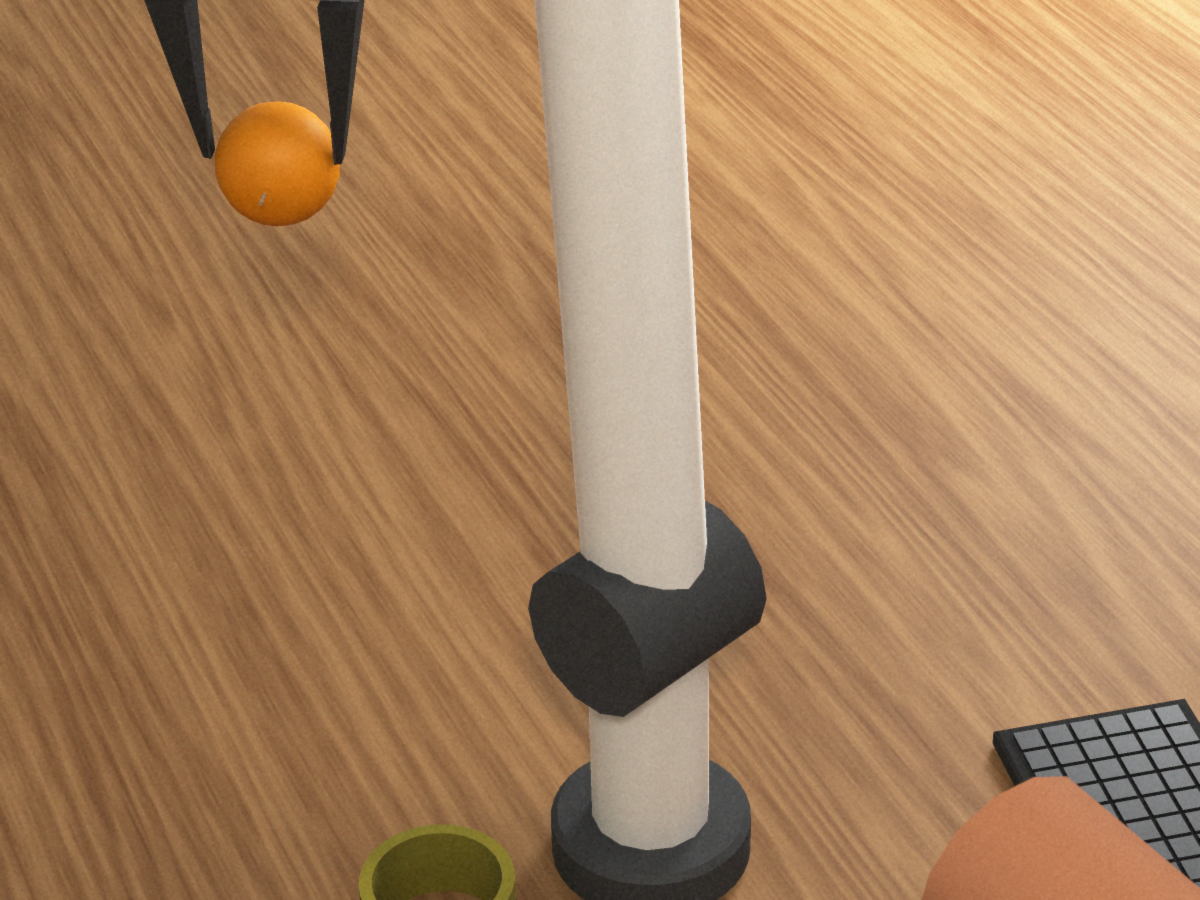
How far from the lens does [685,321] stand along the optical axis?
4.655ft

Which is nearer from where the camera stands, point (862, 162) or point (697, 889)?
point (697, 889)

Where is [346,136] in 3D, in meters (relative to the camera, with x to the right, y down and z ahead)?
(-0.151, -0.186, 1.604)

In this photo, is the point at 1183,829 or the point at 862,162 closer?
the point at 1183,829

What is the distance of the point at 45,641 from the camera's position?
1.831 meters

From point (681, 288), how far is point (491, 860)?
39.1 centimetres

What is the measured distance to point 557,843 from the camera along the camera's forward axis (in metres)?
1.620

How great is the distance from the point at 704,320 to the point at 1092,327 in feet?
1.000

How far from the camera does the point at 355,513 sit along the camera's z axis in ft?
6.371

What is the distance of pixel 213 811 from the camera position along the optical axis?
1.691m

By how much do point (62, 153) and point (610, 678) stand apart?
107.1 cm

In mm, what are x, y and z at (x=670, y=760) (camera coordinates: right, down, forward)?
(41, 180, 1566)

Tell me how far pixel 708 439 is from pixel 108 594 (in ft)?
1.496

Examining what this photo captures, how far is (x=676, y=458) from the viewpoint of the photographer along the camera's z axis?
4.769 feet

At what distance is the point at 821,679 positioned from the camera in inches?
70.14

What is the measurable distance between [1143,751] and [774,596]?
28.6 centimetres

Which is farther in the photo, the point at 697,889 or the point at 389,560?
the point at 389,560

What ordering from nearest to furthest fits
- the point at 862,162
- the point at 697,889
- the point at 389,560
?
the point at 697,889 < the point at 389,560 < the point at 862,162

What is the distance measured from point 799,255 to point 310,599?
57.2cm

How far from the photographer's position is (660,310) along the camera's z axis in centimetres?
140.1

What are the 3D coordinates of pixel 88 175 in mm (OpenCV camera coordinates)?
(-446, -239, 2351)

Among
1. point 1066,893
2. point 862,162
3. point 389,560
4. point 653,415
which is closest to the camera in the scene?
point 1066,893

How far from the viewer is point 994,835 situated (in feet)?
2.632
